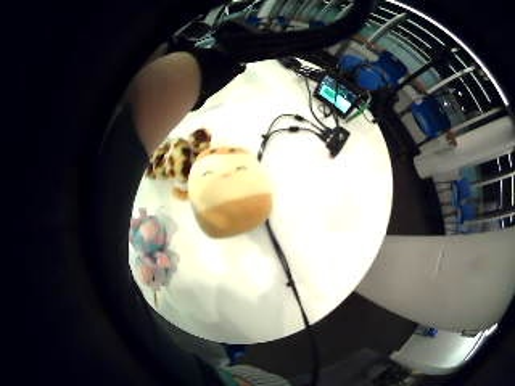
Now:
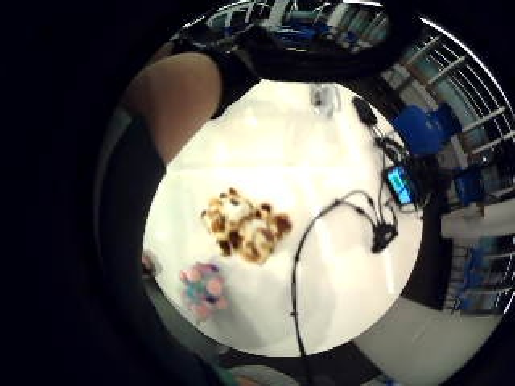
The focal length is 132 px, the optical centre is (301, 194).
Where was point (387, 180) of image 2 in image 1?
[320, 98]
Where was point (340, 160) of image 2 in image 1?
[263, 90]
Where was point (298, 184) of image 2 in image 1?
[224, 113]
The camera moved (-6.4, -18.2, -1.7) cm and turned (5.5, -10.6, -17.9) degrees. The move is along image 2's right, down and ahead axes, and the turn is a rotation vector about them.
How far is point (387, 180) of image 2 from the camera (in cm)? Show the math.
Same point in image 1: (320, 98)
Lens distortion: too large to triangulate
Depth ≈ 35.2 cm
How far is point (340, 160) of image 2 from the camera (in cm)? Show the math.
Same point in image 1: (263, 90)
Lens distortion: too large to triangulate
Depth ≈ 33.5 cm
